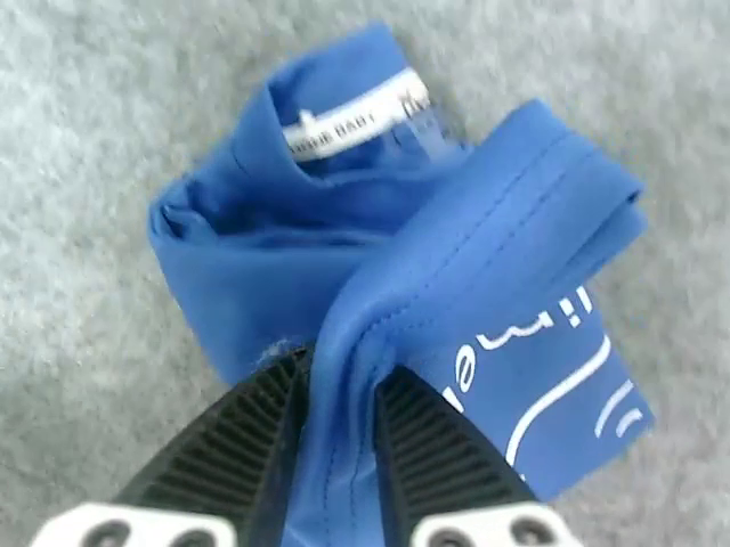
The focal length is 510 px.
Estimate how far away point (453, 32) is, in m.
0.168
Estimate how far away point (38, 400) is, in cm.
19.4
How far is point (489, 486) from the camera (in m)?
0.084
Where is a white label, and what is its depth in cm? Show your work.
Location: (363, 119)
Edge pixels: (289, 145), (426, 88)
Span in the image = √((426 − 289)² + (145 − 88)²) = 148 px
Real span ≈ 4.3 cm
Depth = focal length × real span ÷ span in the image = 510 × 4.3 ÷ 148 = 14.8 cm
